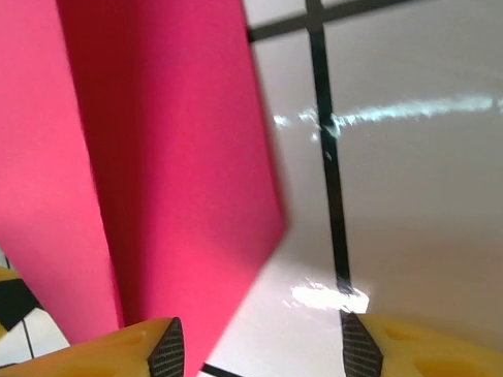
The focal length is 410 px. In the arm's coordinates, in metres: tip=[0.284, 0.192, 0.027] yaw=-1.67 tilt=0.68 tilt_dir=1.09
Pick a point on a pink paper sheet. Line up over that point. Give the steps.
Pink paper sheet: pixel (174, 134)
Where the gripper would land: (303, 304)
Error right in the image ~ -0.041 m
Error up in the image ~ 0.042 m
Image right, in the arm's axes = (cos(yaw), sin(yaw)) = (cos(-1.67), sin(-1.67)) = (-0.099, -0.995)
Image up, in the arm's axes = (-sin(yaw), cos(yaw)) = (0.995, -0.099)
Move = error right * image right + error up * image up = -0.041 * (-0.099, -0.995) + 0.042 * (0.995, -0.099) = (0.046, 0.037) m
Target = tip + move = (0.284, 0.192) + (0.046, 0.037) = (0.330, 0.229) m
Length of the move = sqrt(0.046**2 + 0.037**2) = 0.059 m
Lined up to begin with (within 0.02 m)? 0.059 >= 0.02, so no
